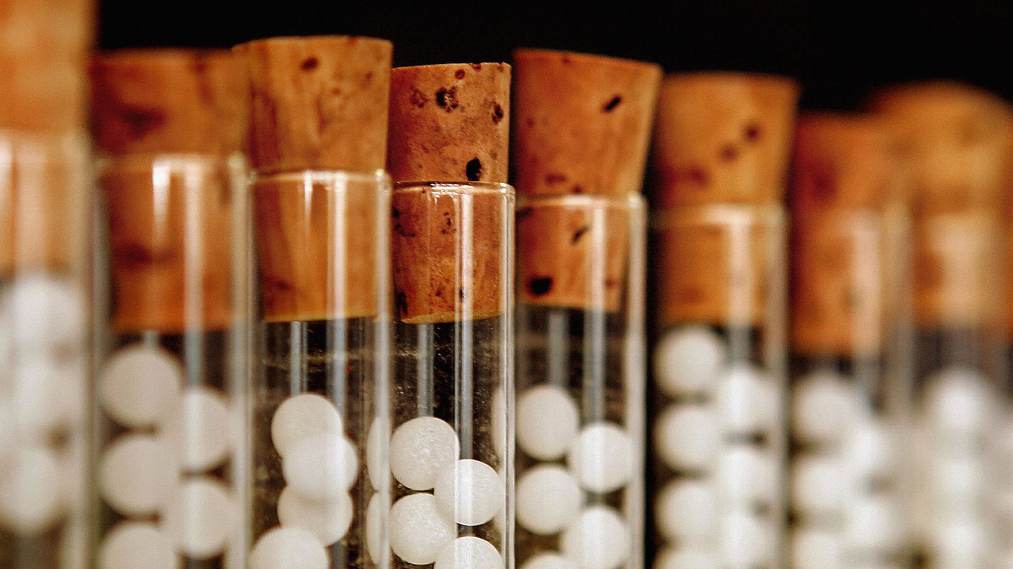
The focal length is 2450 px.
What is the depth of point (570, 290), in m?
0.121
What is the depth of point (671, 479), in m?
0.137
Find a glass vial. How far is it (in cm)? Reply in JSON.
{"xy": [168, 453], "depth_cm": 11.7}
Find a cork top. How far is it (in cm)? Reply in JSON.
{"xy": [169, 101], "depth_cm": 11.7}
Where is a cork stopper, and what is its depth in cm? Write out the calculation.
Location: (843, 233)
Opposite edges: (837, 355), (849, 116)
Apparent size = sqrt((849 - 837)**2 + (355 - 116)**2) = 239 px
Actual size ~ 1.4 cm
Distance = focal length * actual size / apparent size = 2450 * 1.4 / 239 = 14.4 cm
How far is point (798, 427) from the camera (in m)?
0.146
